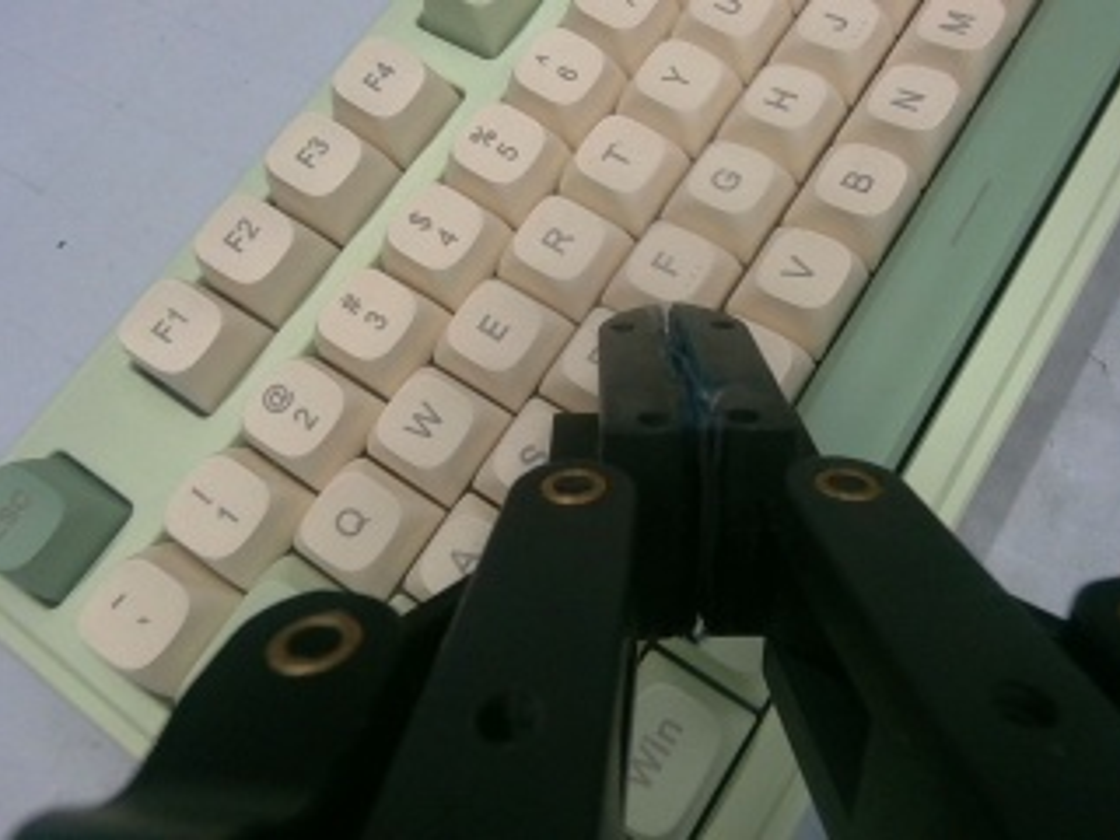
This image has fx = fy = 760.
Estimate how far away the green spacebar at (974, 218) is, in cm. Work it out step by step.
Physical size: about 1.6 cm
Edge pixels: (929, 192), (1020, 245)
Apparent size = sqrt((1020 - 929)^2 + (245 - 192)^2) = 105 px
Distance from the camera = focal length * physical size / apparent size = 760 * 1.6 / 105 = 11.6 cm
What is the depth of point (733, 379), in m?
0.090
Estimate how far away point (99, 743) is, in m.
0.142
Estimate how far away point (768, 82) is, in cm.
13.3
